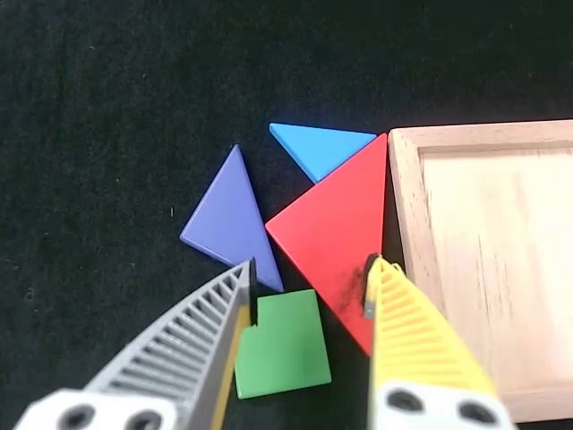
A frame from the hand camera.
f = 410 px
The purple triangle at pixel (228, 219): less than 10 inches from camera?
yes
The red triangle at pixel (337, 237): less than 5 inches from camera?
no
The light blue triangle at pixel (320, 147): less than 10 inches from camera?
yes
The green square at pixel (278, 344): less than 10 inches from camera?
yes
The spot at (76, 308): less than 4 inches from camera?
no
The spot at (43, 210): less than 20 inches from camera?
yes
